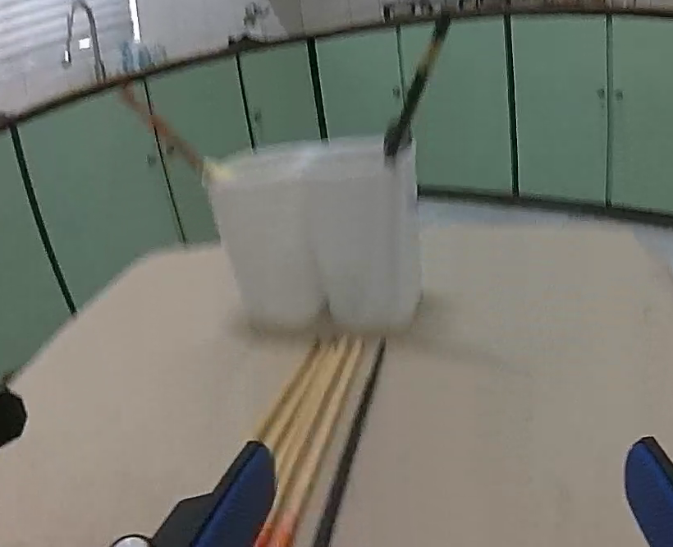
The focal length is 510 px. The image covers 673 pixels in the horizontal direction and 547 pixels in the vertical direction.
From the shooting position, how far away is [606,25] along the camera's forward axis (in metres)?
1.347

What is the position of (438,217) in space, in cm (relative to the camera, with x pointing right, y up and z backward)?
(39.5, 22.2, -193.7)

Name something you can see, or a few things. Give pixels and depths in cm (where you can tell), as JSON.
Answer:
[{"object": "black-handled utensil", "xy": [416, 93]}, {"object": "white two-compartment holder", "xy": [318, 232], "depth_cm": 34.5}, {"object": "black chopstick", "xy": [338, 487], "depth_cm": 24.0}]

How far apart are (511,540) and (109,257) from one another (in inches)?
65.91

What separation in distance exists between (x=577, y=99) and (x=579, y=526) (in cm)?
169.7

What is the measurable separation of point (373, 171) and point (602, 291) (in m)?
0.199

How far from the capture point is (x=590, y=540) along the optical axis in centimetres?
17.4

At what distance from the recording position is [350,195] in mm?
317

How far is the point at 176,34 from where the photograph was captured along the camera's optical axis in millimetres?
2201

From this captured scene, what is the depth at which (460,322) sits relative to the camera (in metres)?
0.352

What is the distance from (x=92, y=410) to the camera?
1.132 ft

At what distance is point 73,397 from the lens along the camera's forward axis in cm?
36.6

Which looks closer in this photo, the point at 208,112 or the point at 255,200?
the point at 255,200

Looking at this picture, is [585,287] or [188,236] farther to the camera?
[188,236]

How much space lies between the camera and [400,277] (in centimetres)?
34.7

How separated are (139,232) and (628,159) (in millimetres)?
1723

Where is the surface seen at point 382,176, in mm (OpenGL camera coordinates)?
(27, 60, -307)

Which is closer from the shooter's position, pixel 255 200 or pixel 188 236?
pixel 255 200
